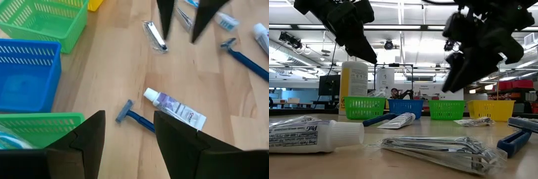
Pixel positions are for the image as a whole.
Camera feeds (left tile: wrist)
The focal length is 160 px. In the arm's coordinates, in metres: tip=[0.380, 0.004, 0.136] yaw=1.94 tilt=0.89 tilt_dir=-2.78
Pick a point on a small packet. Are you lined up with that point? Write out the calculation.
Small packet: pixel (155, 36)
Where the gripper would land if lowered straight down: (123, 154)
Gap right in the image ~ 0.070 m
Gap up in the image ~ 0.223 m
Image right, in the arm's axes = (cos(yaw), sin(yaw)) = (cos(1.94), sin(1.94)) = (-0.361, 0.933)
Image up, in the arm's axes = (-sin(yaw), cos(yaw)) = (-0.933, -0.361)
Move = gap right * image right + gap up * image up = 0.070 * (-0.361, 0.933) + 0.223 * (-0.933, -0.361) = (-0.233, -0.015) m
Target = tip + move = (0.380, 0.004) + (-0.233, -0.015) = (0.147, -0.011) m
Length of the move = sqrt((-0.233)**2 + (-0.015)**2) = 0.233 m
Lined up (within 0.02 m)? 0.233 >= 0.02, so no
